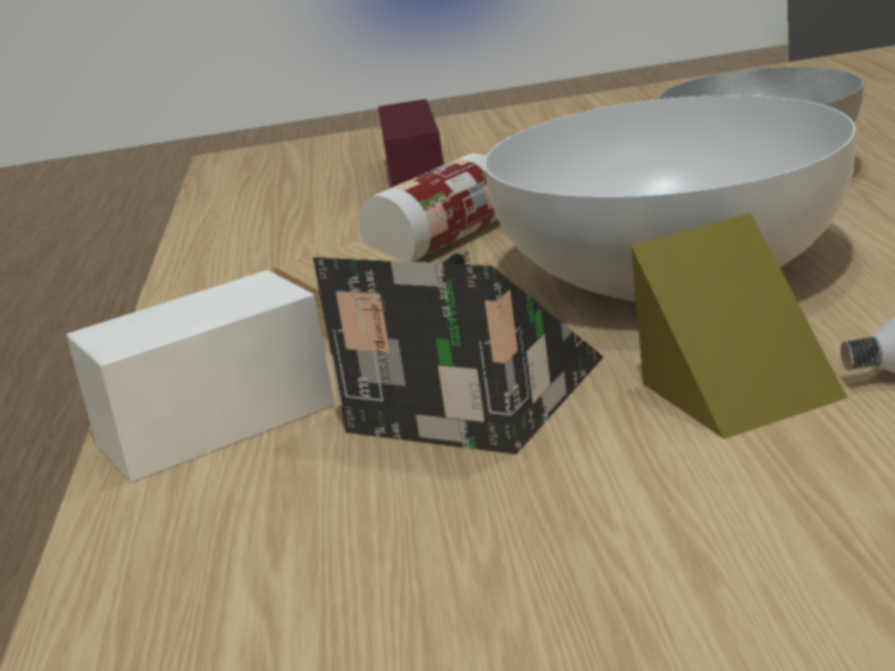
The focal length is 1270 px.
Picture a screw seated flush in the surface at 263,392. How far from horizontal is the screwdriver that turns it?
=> 0°
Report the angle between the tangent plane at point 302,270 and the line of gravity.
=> 90°
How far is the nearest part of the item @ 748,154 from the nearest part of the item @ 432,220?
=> 5.9 centimetres
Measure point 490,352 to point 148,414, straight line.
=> 16.2 centimetres
